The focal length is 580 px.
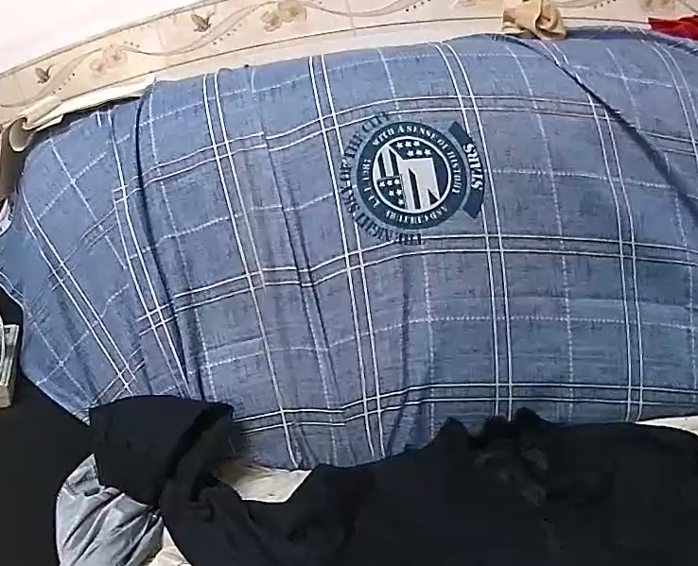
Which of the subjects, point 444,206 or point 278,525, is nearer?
point 278,525

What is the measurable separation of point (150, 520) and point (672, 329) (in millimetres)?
621

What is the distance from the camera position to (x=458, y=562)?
17.89 inches

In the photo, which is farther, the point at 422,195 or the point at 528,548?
the point at 422,195

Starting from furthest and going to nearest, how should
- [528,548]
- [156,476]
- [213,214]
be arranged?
[213,214]
[156,476]
[528,548]

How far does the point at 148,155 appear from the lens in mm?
677

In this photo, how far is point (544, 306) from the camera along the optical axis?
24.56 inches

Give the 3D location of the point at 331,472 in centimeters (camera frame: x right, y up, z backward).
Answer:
(-1.4, -18.0, -54.1)

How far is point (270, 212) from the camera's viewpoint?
0.654 meters

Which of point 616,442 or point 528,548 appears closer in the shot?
point 528,548

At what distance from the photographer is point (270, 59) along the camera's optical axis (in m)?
0.879

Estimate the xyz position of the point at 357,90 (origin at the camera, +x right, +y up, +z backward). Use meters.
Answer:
(0.018, 0.224, -0.660)

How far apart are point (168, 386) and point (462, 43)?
0.560m

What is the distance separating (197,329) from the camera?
2.158 ft

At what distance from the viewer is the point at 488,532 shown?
0.488 meters

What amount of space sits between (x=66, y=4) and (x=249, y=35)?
335 millimetres

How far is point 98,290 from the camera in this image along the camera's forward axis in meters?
0.667

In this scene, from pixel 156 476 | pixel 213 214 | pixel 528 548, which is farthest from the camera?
pixel 213 214

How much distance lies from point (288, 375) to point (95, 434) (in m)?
0.230

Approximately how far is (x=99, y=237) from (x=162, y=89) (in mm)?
220

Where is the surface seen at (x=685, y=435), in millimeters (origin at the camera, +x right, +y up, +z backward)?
(359, -130, -529)

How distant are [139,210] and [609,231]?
1.768ft

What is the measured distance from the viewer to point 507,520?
0.501 m
